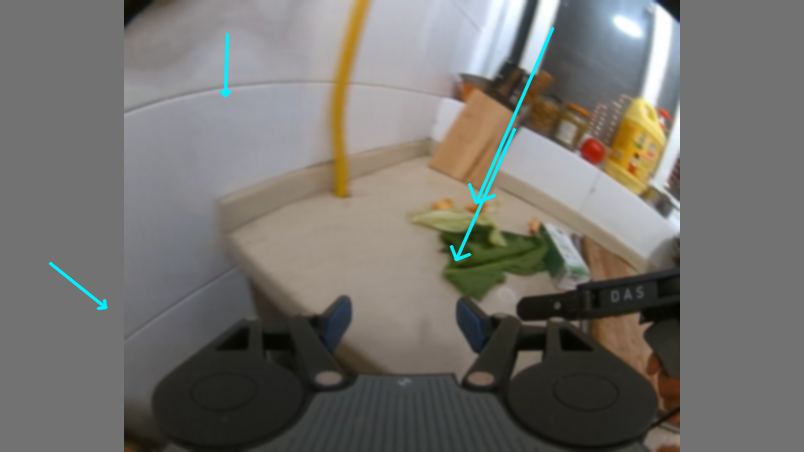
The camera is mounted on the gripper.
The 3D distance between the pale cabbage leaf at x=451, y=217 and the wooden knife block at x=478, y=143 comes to 9.5 in.
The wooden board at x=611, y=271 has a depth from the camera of 15.0 in.
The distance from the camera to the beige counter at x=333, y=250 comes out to 11.3 in.
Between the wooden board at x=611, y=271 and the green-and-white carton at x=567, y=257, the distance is 6.5 in.
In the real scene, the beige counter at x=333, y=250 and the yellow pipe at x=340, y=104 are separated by 8.0 in, point to point.
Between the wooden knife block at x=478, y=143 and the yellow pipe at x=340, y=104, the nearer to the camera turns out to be the yellow pipe.
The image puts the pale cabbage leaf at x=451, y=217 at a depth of 14.4 in.
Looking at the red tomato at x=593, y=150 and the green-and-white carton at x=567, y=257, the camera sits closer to the green-and-white carton.
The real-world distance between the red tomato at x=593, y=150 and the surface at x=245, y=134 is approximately 27.0 in.
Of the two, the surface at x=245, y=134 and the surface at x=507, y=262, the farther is the surface at x=507, y=262.
